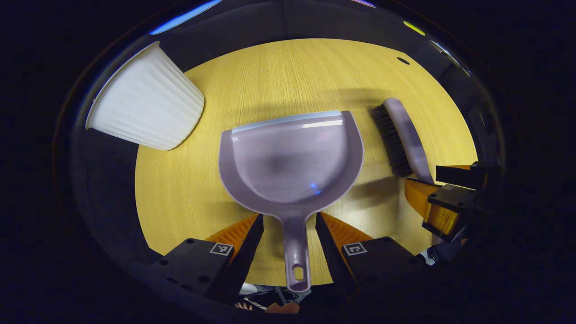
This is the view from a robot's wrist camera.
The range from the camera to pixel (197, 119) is twenty-three centimetres.
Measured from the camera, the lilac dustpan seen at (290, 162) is nineteen centimetres away.
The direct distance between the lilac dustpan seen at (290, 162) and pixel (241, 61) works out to thirty-two centimetres.
